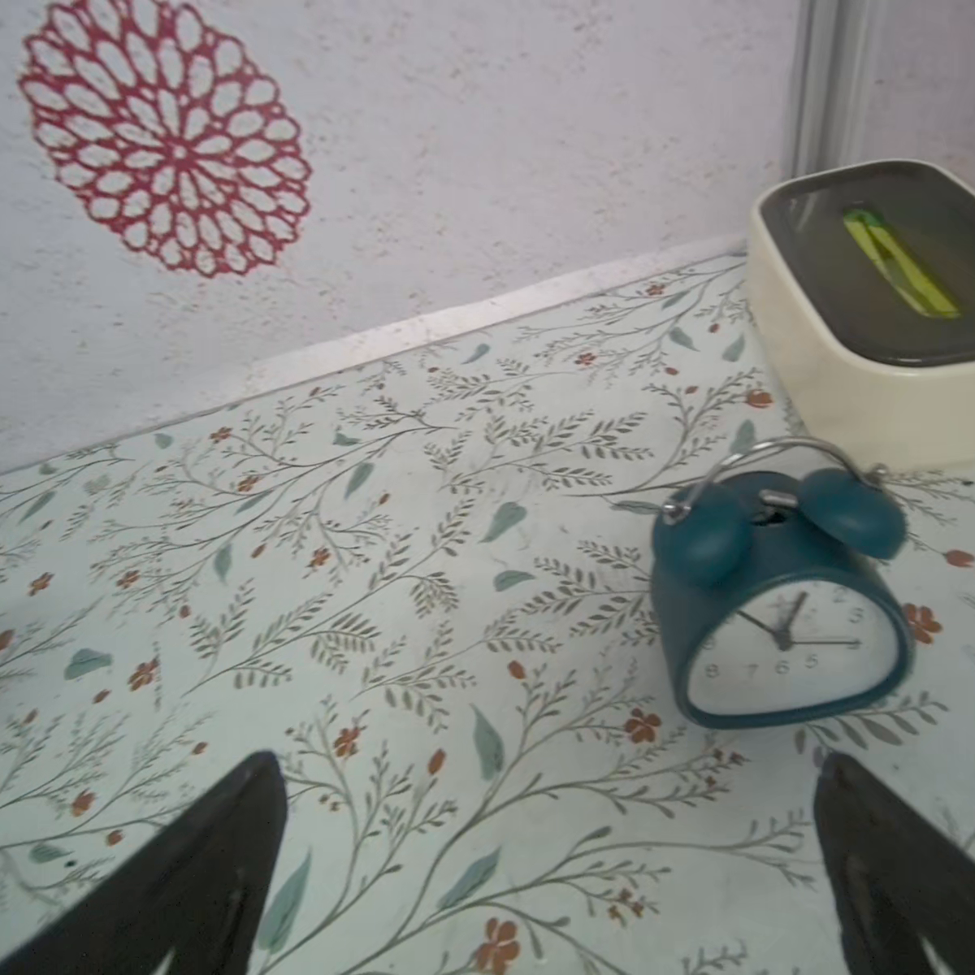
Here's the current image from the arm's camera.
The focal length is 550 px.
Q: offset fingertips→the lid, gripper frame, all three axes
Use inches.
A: 7.5 inches right, then 1.8 inches up, then 9.1 inches forward
